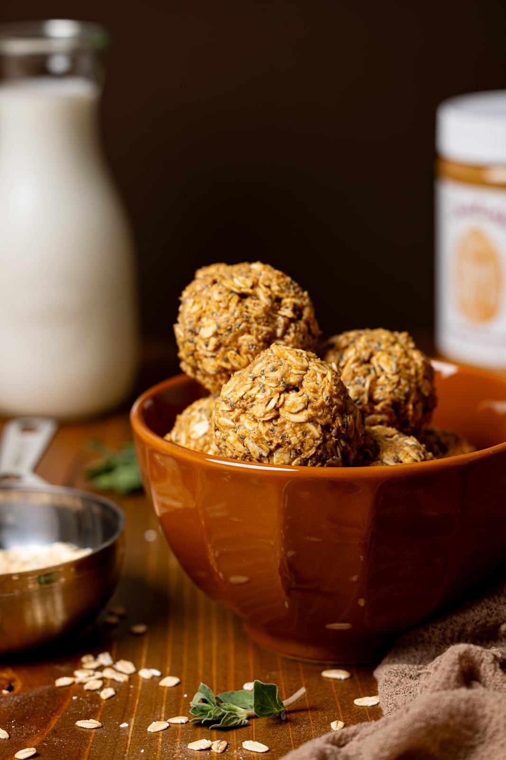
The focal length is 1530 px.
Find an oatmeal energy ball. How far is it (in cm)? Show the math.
Location: (288, 412)
Edges: (216, 401), (361, 424)
Apparent span = √((361 - 216)² + (424 - 401)²) = 147 px
Physical span ≈ 4.0 cm
Distance from the camera = focal length · physical span / apparent span = 1530 · 4.0 / 147 = 41.6 cm
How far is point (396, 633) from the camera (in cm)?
44.9
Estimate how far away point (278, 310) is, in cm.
45.3
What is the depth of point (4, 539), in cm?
52.7
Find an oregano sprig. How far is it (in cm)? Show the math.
Location: (240, 705)
Edges: (189, 710), (305, 692)
Apparent span = √((305 - 189)² + (710 - 692)²) = 117 px
Physical span ≈ 3.2 cm
Distance from the camera = focal length · physical span / apparent span = 1530 · 3.2 / 117 = 41.8 cm
